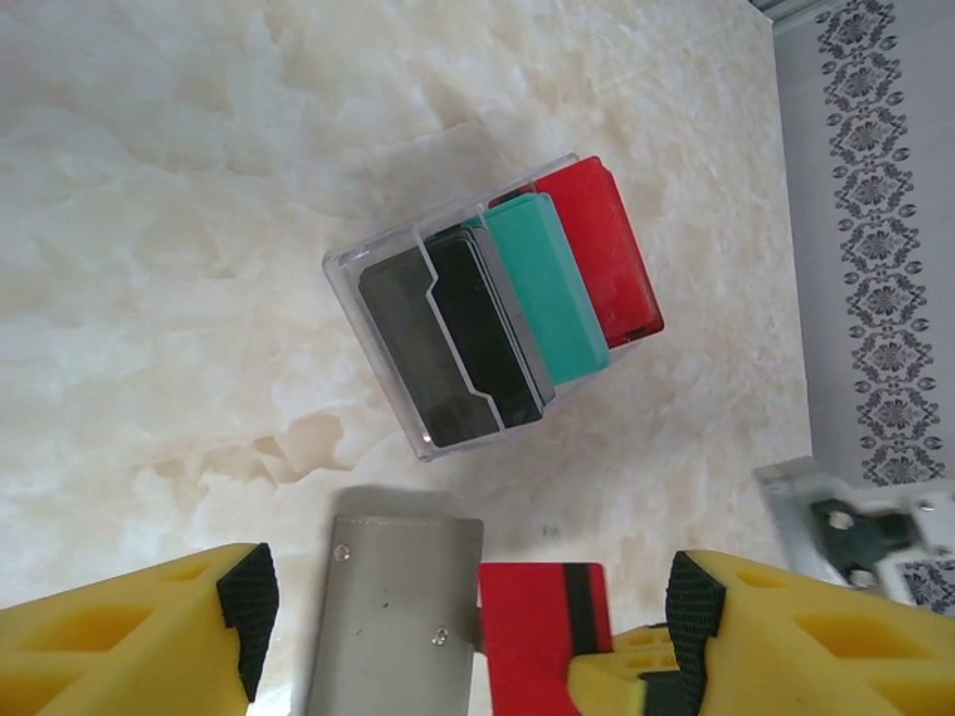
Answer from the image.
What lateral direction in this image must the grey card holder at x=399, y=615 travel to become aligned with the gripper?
Right.
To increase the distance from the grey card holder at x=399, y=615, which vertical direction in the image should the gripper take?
Up.
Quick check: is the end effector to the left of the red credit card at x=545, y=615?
Yep.
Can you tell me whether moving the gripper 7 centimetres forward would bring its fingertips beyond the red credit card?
Nope.
